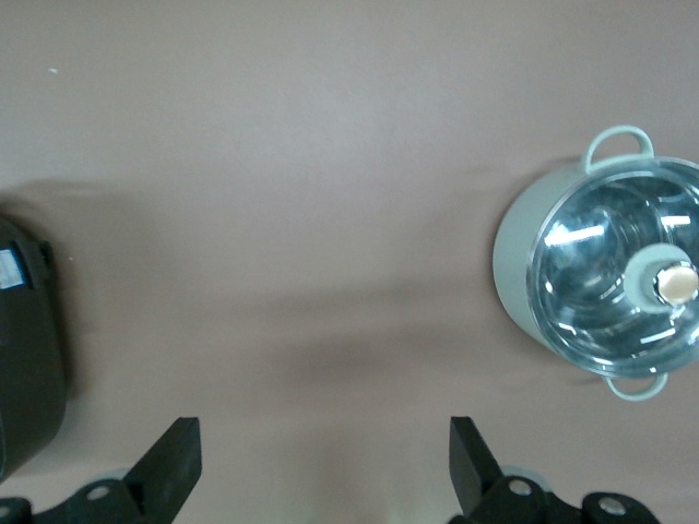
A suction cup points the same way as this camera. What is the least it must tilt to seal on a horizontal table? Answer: 9 deg.
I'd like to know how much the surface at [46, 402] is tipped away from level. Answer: 86 deg.
